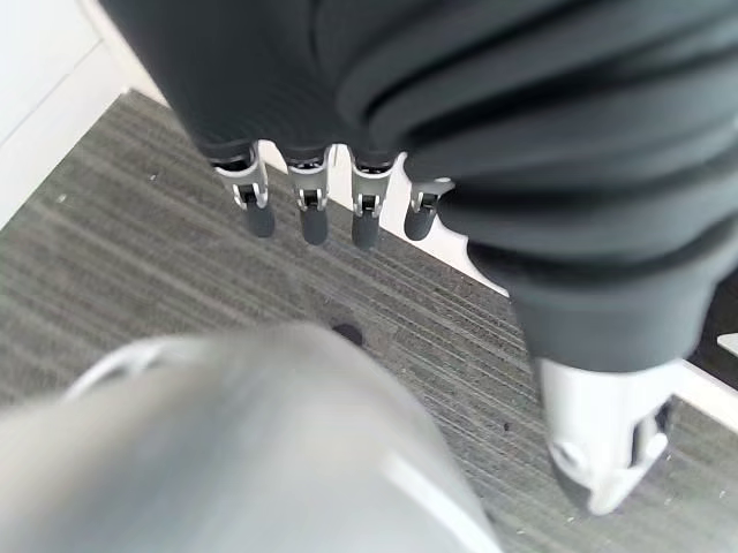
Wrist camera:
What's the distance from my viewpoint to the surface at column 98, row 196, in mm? Roughly 594 millimeters.
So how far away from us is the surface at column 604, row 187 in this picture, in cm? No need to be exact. Maybe 7 centimeters.
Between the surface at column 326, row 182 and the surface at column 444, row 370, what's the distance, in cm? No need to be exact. Looks like 53 centimeters.
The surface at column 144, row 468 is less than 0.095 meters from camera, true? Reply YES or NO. NO
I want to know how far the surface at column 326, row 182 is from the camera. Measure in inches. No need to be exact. Approximately 5 inches.
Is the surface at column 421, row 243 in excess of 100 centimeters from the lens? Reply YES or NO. NO
